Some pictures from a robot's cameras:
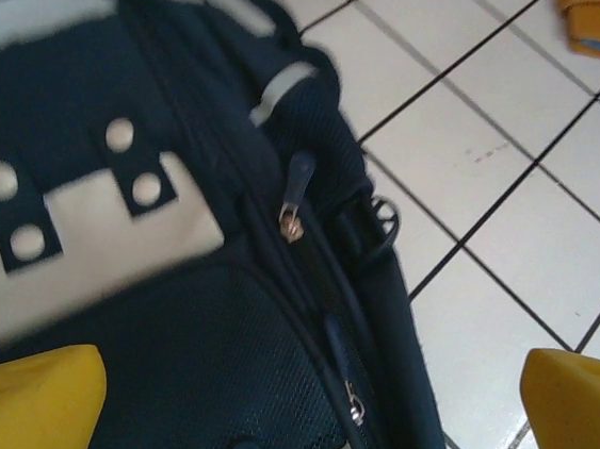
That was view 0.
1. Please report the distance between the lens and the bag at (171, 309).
About 18.2 centimetres.
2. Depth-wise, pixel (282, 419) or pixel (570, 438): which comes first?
Pixel (570, 438).
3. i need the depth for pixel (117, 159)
About 21.0 centimetres.
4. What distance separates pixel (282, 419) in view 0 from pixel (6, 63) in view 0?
About 22.4 centimetres.
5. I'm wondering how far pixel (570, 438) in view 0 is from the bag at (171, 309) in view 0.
About 14.8 centimetres.
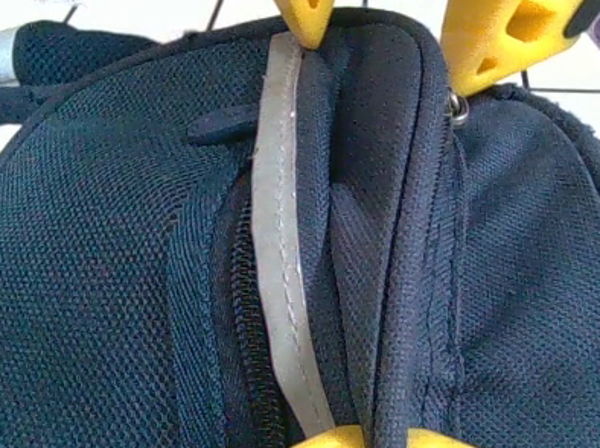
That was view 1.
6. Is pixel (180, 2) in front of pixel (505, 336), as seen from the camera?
No.
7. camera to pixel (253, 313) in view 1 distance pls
About 12.3 centimetres.
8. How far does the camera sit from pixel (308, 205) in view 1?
About 11.7 centimetres.
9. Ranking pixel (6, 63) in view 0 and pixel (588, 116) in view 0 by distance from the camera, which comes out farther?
Pixel (588, 116) in view 0.
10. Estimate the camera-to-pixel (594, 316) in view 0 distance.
About 28.1 centimetres.
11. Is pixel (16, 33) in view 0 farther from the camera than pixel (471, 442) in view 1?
Yes.
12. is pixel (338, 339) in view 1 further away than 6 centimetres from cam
Yes.
